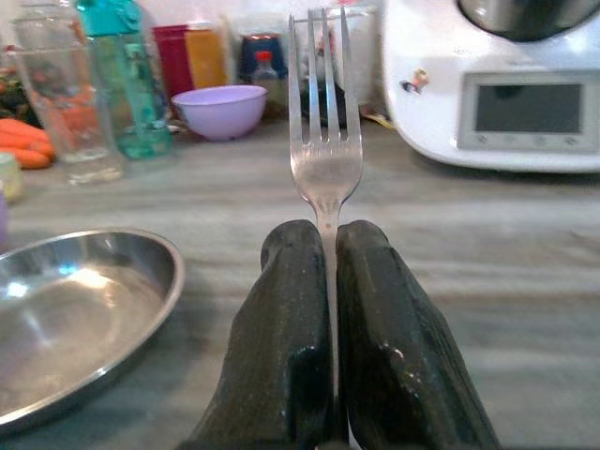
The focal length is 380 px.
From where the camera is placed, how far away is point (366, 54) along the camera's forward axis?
1.889ft

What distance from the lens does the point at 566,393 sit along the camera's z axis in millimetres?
167

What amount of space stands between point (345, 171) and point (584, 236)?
24.6 cm

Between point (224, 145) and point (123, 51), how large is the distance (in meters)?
0.166

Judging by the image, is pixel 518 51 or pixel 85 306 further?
pixel 518 51

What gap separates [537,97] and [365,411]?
0.386 m

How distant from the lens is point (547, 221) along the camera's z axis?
29.6 cm

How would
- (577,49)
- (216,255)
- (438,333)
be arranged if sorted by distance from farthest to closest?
(577,49), (216,255), (438,333)

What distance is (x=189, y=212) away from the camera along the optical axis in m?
0.357

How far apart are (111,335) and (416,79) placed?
0.358 m

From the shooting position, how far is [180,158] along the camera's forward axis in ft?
1.650

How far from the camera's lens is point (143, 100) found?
491mm

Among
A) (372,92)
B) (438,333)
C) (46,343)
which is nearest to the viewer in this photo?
(438,333)

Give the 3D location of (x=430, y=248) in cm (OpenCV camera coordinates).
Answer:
(9.5, 2.1, 27.4)

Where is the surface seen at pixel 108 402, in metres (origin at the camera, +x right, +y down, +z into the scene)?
(-0.090, 0.086, 0.179)

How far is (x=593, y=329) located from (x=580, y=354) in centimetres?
2.3

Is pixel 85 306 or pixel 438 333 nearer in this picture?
pixel 438 333

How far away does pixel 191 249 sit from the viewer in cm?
29.4

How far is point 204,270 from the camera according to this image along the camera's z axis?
0.874 ft

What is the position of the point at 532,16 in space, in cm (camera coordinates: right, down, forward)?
(21.6, -18.8, 35.1)

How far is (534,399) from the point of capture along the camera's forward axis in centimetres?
16.5

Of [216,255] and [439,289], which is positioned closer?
[439,289]

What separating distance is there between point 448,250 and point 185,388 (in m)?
0.193
